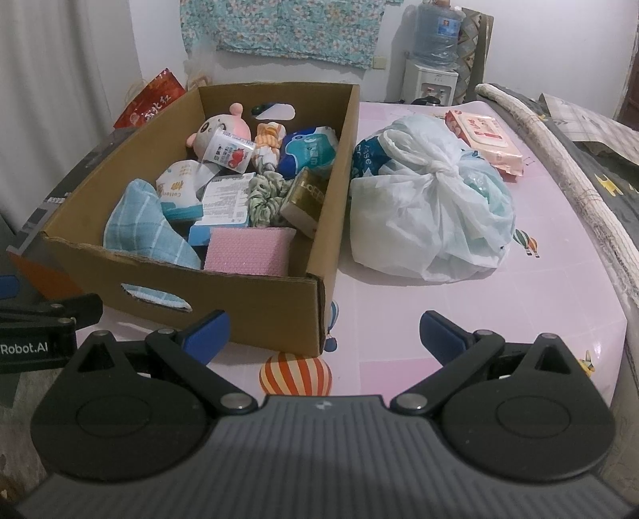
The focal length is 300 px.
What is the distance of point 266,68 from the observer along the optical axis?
1.635 metres

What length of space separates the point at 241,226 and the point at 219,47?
5.682 ft

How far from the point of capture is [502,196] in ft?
0.955

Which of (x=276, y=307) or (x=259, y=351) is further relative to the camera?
(x=259, y=351)

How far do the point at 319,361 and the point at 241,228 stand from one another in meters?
0.154

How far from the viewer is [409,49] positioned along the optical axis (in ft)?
4.995

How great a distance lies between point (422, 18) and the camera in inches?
49.95

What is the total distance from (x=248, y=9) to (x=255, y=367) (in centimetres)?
186.5

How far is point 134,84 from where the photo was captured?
110.1cm

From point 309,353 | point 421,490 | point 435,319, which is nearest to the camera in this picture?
point 421,490

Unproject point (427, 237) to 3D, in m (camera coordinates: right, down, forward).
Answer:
(0.102, -0.005, 0.279)

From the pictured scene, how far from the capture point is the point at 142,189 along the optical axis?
11.84 inches

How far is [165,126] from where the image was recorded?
38.4 centimetres

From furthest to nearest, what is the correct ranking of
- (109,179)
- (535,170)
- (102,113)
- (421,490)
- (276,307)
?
(102,113)
(535,170)
(109,179)
(276,307)
(421,490)

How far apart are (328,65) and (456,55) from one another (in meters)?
0.804

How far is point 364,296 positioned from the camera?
300 mm

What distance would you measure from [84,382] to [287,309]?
0.495 feet

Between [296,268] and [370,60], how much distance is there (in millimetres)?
1770

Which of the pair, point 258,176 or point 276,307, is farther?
point 258,176

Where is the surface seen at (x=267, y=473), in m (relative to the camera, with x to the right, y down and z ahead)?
(-0.009, 0.037, 0.037)

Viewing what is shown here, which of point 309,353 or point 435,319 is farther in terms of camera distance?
point 309,353

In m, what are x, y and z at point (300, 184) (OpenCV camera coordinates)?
(-0.026, -0.067, 0.333)

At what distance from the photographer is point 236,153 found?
0.374 m
